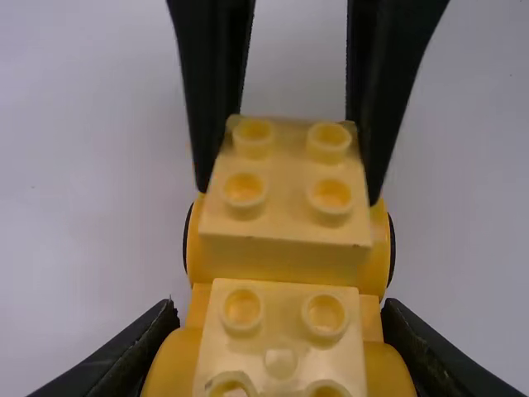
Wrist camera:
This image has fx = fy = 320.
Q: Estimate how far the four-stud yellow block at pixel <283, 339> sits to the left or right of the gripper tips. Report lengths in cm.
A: 0.2 centimetres right
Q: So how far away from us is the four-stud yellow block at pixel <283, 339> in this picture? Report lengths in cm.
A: approx. 6.5 centimetres
